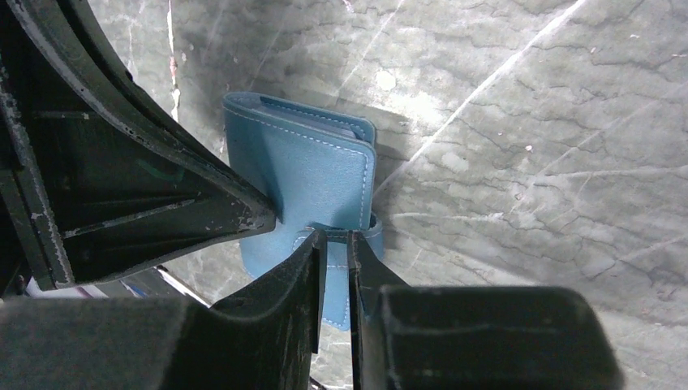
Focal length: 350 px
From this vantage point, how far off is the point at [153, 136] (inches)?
4.5
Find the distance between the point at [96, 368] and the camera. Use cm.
3.0
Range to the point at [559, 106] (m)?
0.108
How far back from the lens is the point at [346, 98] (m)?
0.143
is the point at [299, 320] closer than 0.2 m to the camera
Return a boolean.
true
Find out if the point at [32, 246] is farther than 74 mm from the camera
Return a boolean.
true
